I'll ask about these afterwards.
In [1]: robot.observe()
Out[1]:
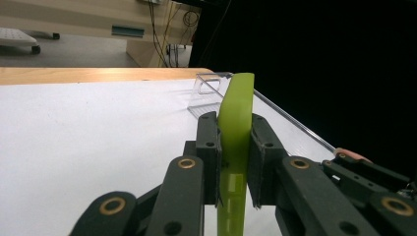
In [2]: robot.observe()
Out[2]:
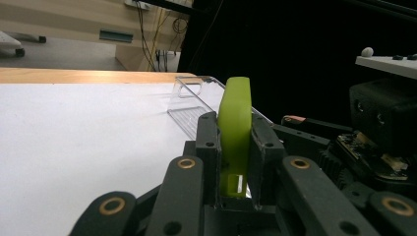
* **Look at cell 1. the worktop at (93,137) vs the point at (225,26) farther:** point at (225,26)
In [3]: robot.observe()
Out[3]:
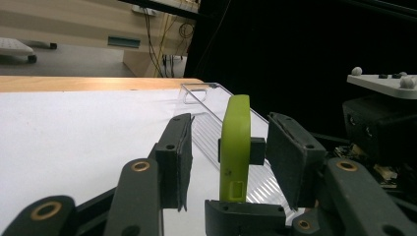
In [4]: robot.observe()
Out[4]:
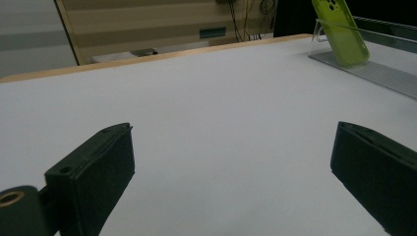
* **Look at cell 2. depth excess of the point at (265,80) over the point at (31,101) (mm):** 954
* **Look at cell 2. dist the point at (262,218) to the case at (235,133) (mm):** 34
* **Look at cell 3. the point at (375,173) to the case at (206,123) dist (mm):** 258
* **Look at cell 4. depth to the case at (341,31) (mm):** 373
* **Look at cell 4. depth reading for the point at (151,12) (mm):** 1318
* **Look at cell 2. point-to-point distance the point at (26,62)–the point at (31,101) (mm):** 1563
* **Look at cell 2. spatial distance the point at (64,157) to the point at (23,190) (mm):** 51
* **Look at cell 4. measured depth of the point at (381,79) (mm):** 334
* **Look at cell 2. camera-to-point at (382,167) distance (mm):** 117
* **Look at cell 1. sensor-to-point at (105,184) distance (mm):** 234
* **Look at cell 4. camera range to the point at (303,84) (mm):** 336
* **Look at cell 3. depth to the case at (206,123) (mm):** 361
